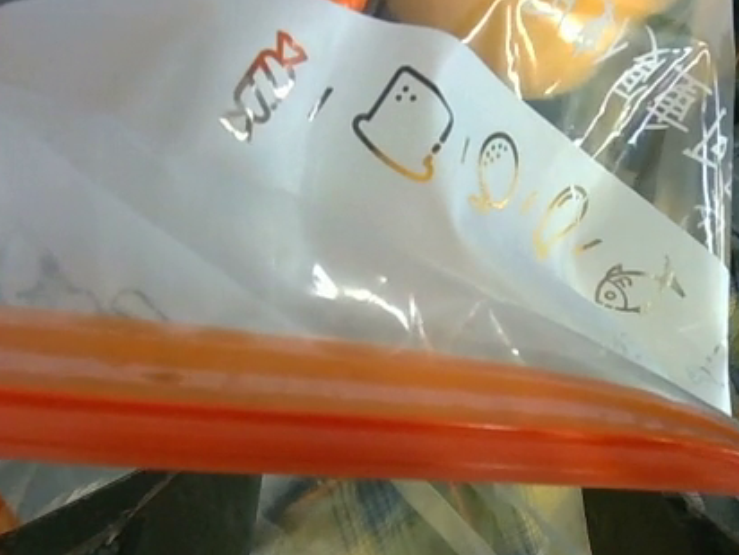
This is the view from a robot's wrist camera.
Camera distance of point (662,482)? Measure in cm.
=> ~9.0 cm
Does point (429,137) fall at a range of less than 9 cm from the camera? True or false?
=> false
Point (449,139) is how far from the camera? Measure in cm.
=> ~12.7 cm
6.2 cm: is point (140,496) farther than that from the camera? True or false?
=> true
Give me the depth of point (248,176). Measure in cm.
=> ~12.4 cm
